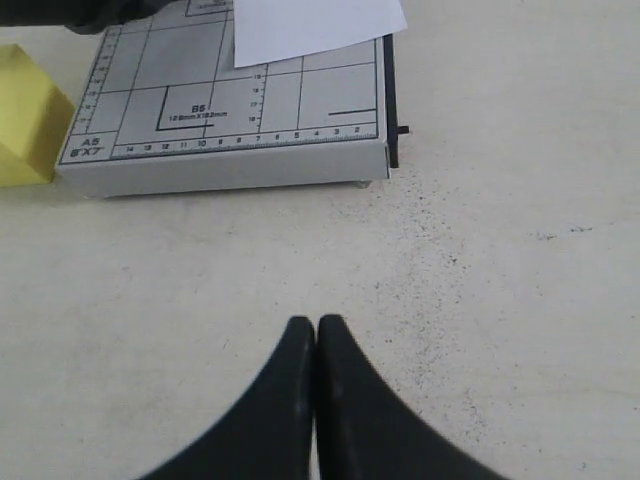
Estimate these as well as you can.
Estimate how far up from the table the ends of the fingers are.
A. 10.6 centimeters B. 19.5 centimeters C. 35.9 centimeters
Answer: A. 10.6 centimeters
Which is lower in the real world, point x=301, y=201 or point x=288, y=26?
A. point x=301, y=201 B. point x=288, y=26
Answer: A. point x=301, y=201
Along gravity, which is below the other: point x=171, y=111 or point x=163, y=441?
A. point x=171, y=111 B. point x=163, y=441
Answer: B. point x=163, y=441
